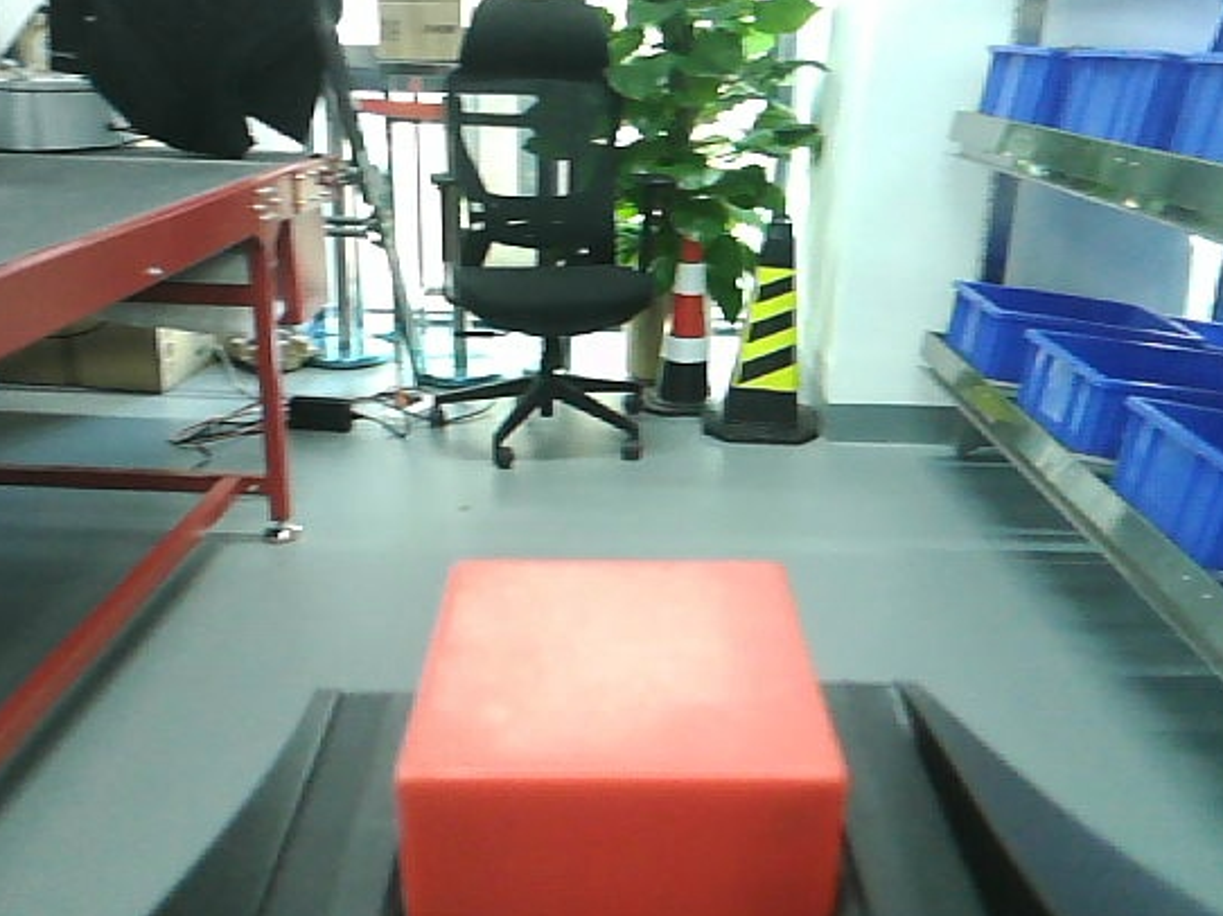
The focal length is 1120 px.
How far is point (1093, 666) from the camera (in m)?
2.030
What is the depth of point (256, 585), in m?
2.279
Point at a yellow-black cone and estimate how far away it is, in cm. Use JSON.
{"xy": [766, 348], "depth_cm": 309.4}
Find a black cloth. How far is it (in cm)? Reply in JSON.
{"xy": [199, 46], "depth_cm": 241.1}
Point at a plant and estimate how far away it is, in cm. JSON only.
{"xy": [705, 77], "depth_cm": 320.0}
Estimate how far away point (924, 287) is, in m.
2.952
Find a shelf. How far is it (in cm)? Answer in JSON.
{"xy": [1100, 529], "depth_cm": 179.8}
